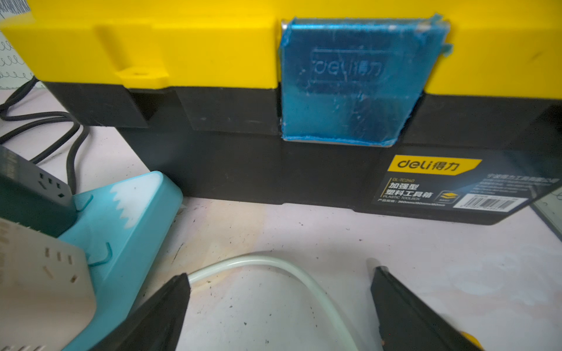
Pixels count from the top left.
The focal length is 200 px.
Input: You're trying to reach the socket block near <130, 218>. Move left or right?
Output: left
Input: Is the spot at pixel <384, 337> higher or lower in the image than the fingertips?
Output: lower
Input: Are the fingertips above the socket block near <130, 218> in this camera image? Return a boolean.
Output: false
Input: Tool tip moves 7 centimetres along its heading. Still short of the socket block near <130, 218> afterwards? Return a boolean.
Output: false
